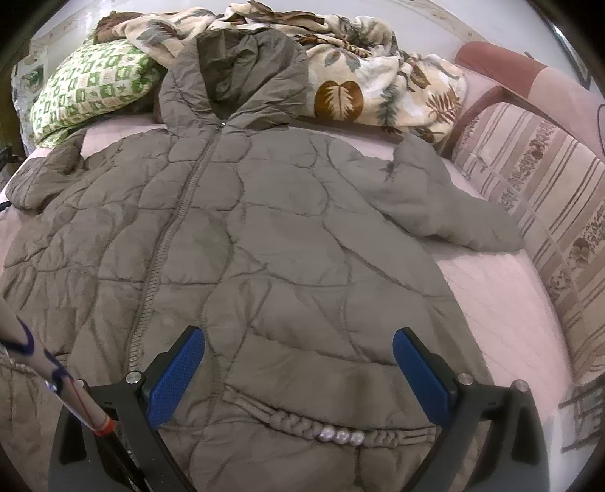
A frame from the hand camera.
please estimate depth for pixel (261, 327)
Approx. 14.4cm.

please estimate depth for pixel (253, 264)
Approx. 17.5cm.

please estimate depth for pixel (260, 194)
Approx. 24.7cm.

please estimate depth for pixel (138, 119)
Approx. 41.7cm.

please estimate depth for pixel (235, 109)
Approx. 37.7cm.

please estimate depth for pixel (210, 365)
Approx. 12.3cm.

